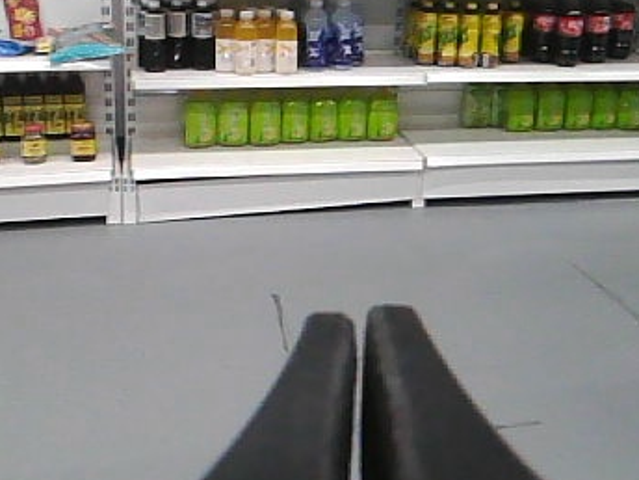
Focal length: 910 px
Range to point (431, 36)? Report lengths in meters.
Somewhere near 2.794 m.
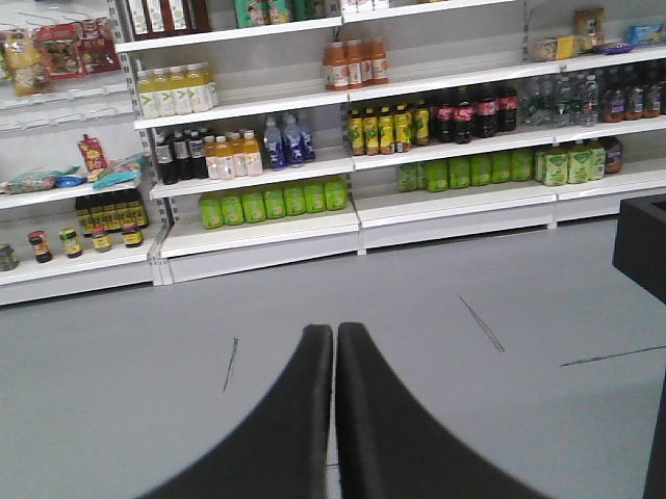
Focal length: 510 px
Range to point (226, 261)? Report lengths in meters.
Somewhere near 2.253 m.
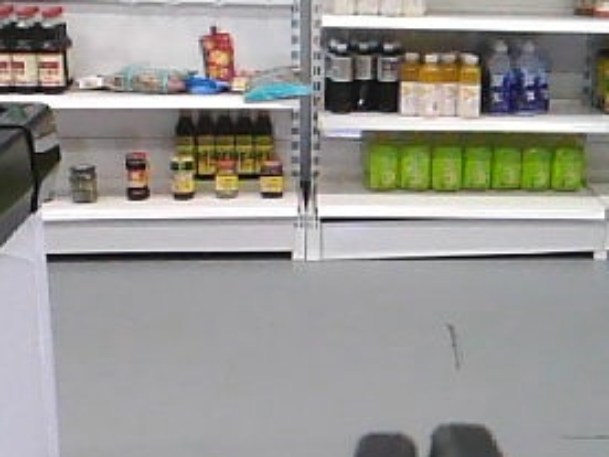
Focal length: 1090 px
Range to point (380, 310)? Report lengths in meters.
Somewhere near 2.826 m.
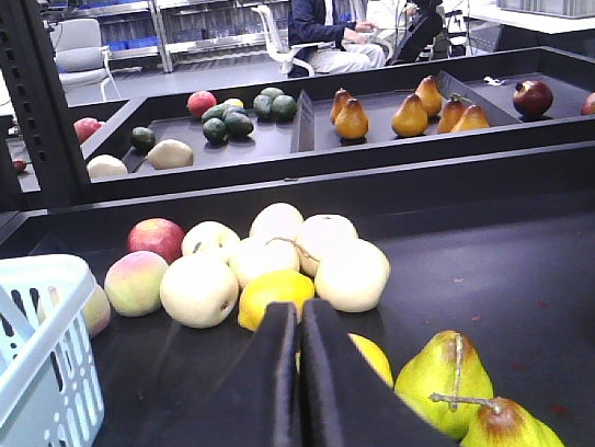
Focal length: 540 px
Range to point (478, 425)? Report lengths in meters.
Somewhere near 0.349 m.
